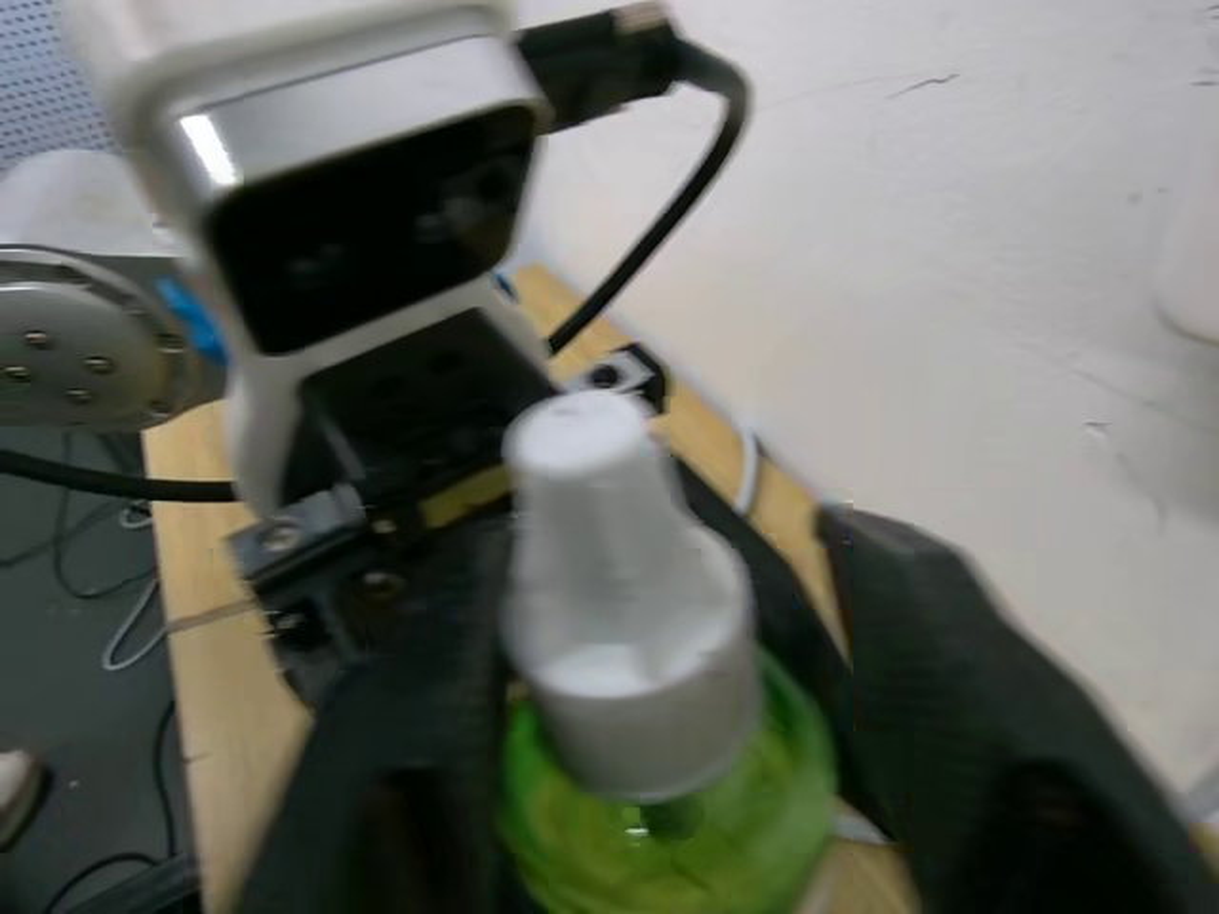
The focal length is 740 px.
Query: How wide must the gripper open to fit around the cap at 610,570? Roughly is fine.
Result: 0.03m.
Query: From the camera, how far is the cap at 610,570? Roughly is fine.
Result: 0.07m.
